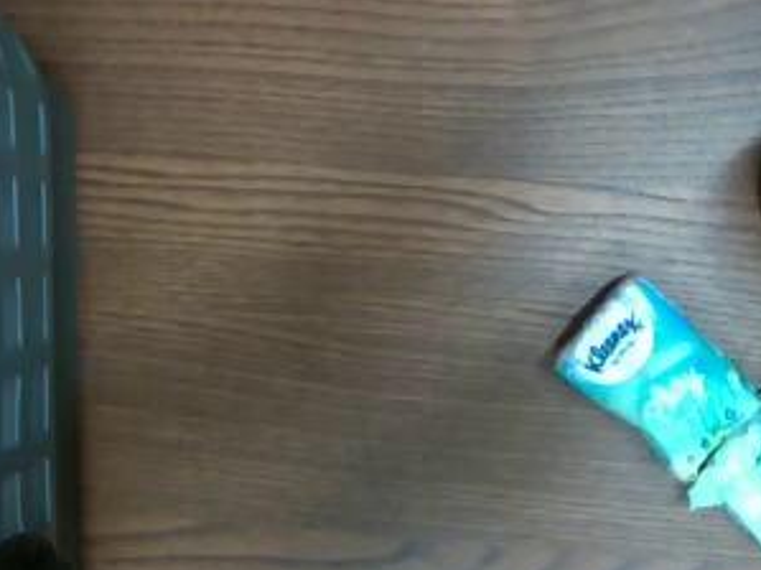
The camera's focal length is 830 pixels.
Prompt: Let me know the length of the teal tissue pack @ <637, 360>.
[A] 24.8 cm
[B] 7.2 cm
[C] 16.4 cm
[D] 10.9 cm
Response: B

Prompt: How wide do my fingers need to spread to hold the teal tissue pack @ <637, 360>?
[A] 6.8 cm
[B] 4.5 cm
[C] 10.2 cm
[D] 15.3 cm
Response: B

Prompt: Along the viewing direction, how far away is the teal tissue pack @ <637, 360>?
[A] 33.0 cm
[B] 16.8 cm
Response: A

